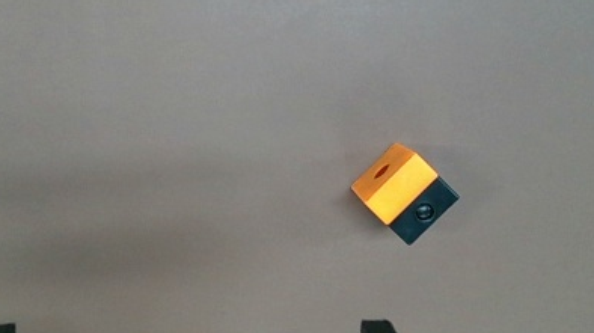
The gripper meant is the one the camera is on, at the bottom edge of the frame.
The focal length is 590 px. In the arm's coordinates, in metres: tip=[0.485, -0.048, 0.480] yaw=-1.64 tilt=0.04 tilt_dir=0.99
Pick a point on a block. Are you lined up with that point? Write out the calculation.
Block: pixel (400, 189)
Going straight down, the gripper lands at: (228, 131)
Gap right in the picture: about 0.171 m
Gap up in the picture: about -0.051 m
Picture right, in the arm's axes = (cos(yaw), sin(yaw)) = (cos(-1.64), sin(-1.64)) = (-0.069, -0.998)
Picture up, in the arm's axes = (-sin(yaw), cos(yaw)) = (0.998, -0.069)
Move = gap right * picture right + gap up * picture up = 0.171 * (-0.069, -0.998) + (-0.051) * (0.998, -0.069) = (-0.063, -0.167) m
Goal = tip + move = (0.485, -0.048) + (-0.063, -0.167) = (0.422, -0.215) m
Distance to move = sqrt((-0.063)^2 + (-0.167)^2) = 0.178 m
Lined up (within 0.02 m)? 0.178 >= 0.02, so no
